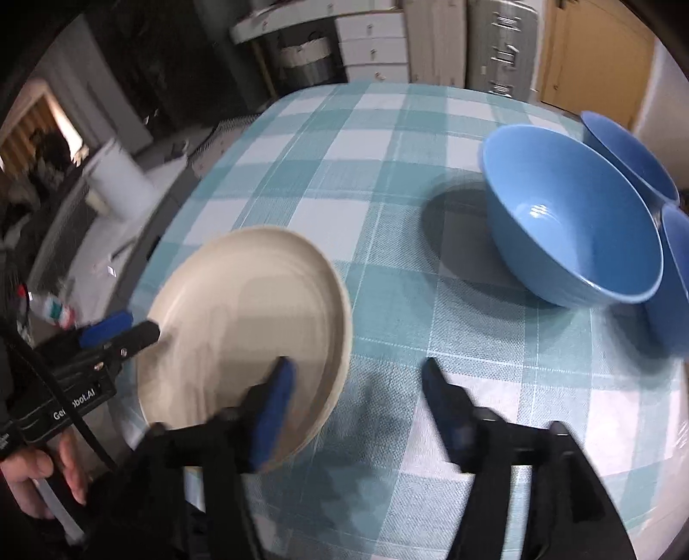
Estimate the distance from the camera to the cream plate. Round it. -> 20 cm
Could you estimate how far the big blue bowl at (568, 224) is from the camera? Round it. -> 19 cm
